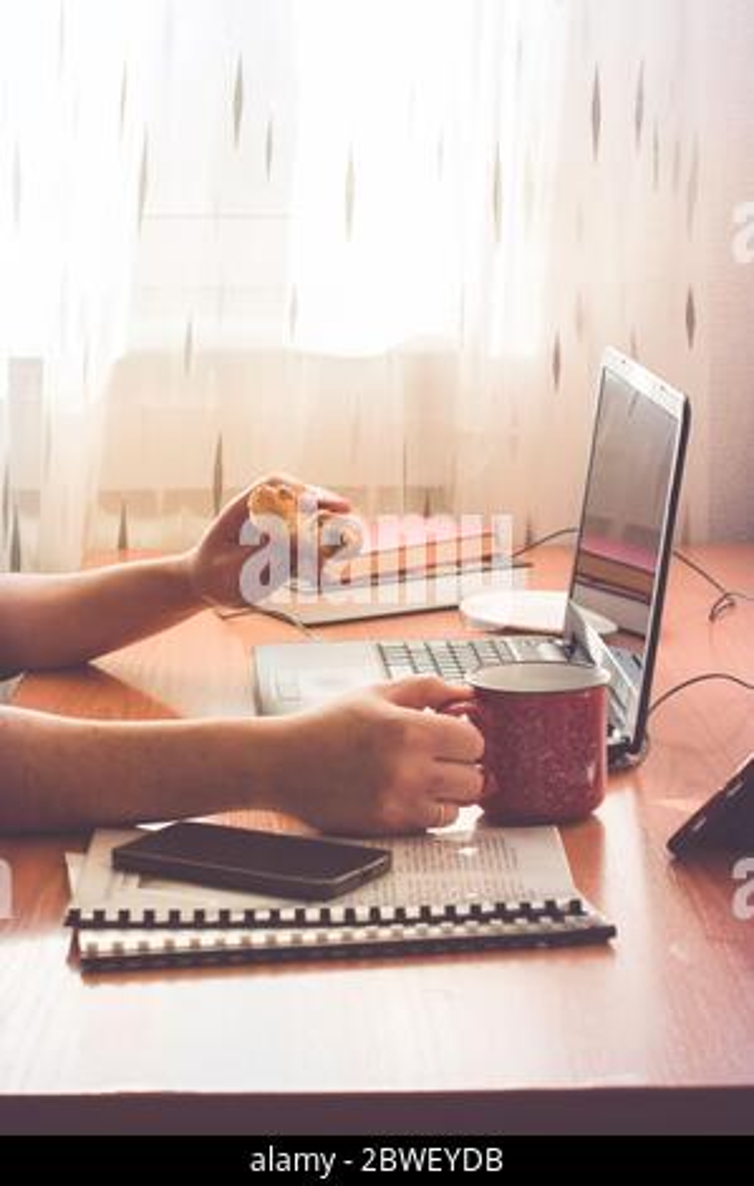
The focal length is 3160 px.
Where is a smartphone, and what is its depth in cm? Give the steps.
Pixel: (253, 861)
Edges: (114, 849), (387, 871)
Size in the image = √((387 − 114)² + (871 − 849)²) = 274 px
Physical size ≈ 14.1 cm
Depth = focal length × physical size ÷ size in the image = 3160 × 14.1 ÷ 274 = 162.6 cm
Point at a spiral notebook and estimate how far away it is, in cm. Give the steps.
Pixel: (364, 922)
Edges: (66, 922), (576, 892)
Size in the image = √((576 − 66)² + (922 − 892)²) = 511 px
Physical size ≈ 25.5 cm
Depth = focal length × physical size ÷ size in the image = 3160 × 25.5 ÷ 511 = 157.7 cm
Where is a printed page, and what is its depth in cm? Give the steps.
Pixel: (404, 884)
Edges: (76, 889), (566, 864)
Size in the image = √((566 − 76)² + (889 − 864)²) = 491 px
Physical size ≈ 25.3 cm
Depth = focal length × physical size ÷ size in the image = 3160 × 25.3 ÷ 491 = 162.8 cm
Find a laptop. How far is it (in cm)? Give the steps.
Pixel: (593, 584)
Edges: (266, 715), (689, 427)
Size in the image = √((689 − 266)² + (715 − 427)²) = 512 px
Physical size ≈ 32.1 cm
Depth = focal length × physical size ÷ size in the image = 3160 × 32.1 ÷ 512 = 198.1 cm
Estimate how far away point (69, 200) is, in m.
2.55
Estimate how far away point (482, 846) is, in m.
1.68
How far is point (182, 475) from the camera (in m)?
2.64
